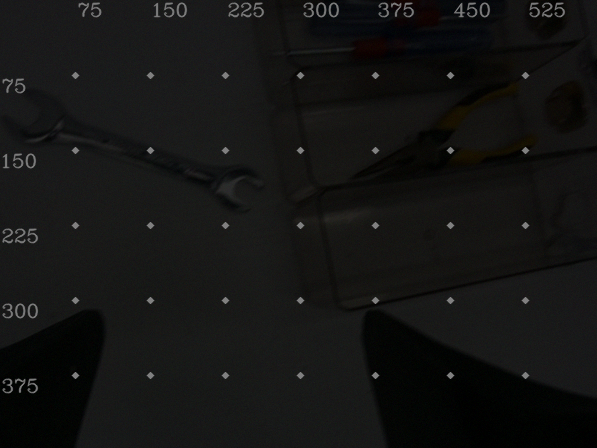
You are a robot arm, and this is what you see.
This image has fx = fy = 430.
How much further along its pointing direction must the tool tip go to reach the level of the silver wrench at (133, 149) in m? ~0.178m
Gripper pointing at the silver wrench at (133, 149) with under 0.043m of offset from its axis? no
